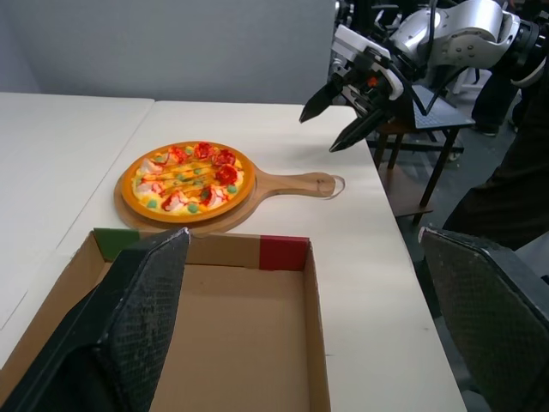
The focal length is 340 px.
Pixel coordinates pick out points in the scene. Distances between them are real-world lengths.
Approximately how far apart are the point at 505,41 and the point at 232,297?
0.40m

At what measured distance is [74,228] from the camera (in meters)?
0.38

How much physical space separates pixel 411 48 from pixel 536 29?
133 mm

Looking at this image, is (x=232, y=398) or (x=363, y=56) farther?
(x=363, y=56)

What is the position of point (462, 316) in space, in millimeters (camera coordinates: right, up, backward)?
(45, -26, -80)

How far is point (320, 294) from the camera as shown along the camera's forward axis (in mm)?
328

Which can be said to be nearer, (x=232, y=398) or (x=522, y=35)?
(x=232, y=398)

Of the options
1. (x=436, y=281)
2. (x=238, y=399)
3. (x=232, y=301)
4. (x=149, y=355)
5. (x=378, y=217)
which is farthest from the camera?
(x=378, y=217)

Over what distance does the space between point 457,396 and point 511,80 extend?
36.2 cm

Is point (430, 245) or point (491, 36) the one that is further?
point (491, 36)

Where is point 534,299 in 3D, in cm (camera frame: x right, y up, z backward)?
(4.8, -1.7, -6.1)

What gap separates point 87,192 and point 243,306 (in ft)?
0.89

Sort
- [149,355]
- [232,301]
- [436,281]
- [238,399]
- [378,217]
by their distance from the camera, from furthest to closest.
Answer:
[378,217] → [232,301] → [238,399] → [436,281] → [149,355]

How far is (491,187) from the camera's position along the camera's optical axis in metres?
0.66

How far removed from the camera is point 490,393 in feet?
0.23

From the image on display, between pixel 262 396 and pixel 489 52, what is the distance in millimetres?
416

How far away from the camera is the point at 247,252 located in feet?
1.09

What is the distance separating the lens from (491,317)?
0.229ft

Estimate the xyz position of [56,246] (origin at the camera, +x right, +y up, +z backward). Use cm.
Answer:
(-23.7, -4.3, -36.1)

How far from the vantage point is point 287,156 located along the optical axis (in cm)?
51.4

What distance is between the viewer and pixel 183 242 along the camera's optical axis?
0.10 m

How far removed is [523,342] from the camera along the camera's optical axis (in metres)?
0.06

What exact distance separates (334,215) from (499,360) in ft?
1.15
